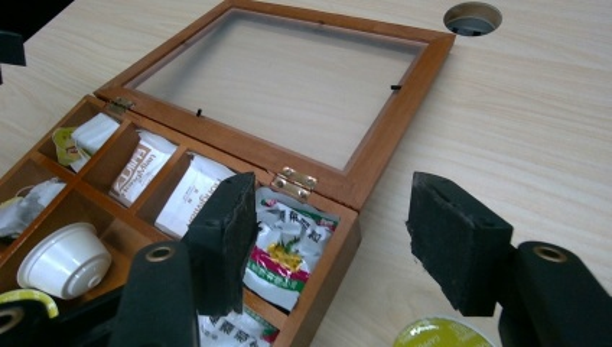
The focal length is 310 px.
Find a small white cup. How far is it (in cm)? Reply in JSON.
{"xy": [64, 259], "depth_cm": 20.6}
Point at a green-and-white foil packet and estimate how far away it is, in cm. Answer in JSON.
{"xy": [285, 250], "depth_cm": 17.4}
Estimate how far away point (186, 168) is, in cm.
21.8
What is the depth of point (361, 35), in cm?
30.9
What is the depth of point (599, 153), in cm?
21.2
